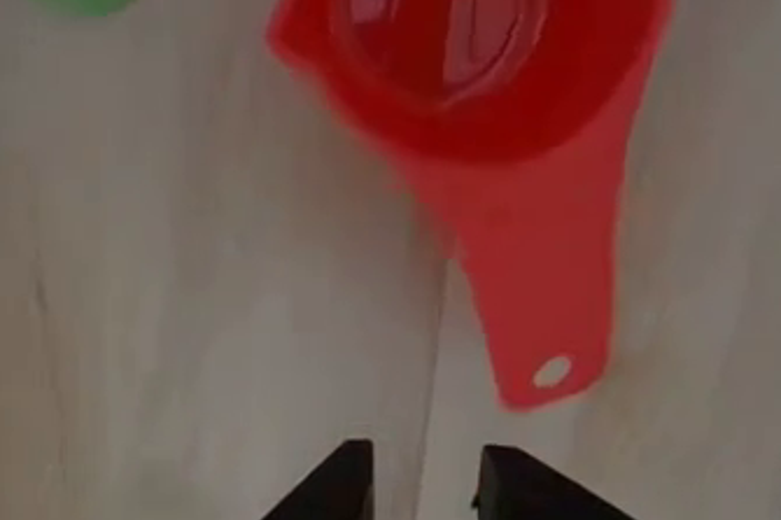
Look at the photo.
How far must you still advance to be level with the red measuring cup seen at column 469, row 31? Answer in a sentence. The approach-axis offset between the TCP and the red measuring cup seen at column 469, row 31 is 10.3 cm.
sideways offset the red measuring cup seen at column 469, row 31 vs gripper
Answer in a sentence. The sideways correction needed to align the end effector with the red measuring cup seen at column 469, row 31 is 1.4 cm right.
